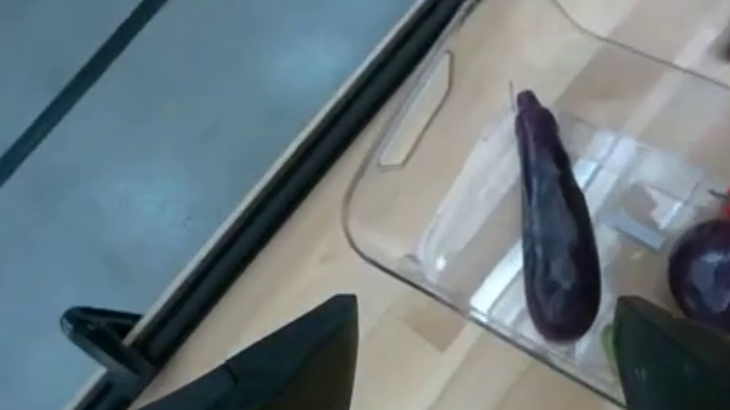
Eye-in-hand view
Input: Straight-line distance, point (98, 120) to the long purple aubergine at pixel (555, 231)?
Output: approximately 5.0 feet
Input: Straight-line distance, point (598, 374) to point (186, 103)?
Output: approximately 4.5 feet
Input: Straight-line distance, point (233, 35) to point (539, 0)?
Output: approximately 4.1 feet
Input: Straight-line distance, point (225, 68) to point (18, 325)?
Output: approximately 2.6 feet
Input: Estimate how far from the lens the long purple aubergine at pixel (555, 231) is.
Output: approximately 1.0 feet
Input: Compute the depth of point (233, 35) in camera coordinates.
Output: approximately 5.0 feet
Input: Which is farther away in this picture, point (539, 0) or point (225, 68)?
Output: point (225, 68)
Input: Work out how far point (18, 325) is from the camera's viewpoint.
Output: approximately 4.8 feet
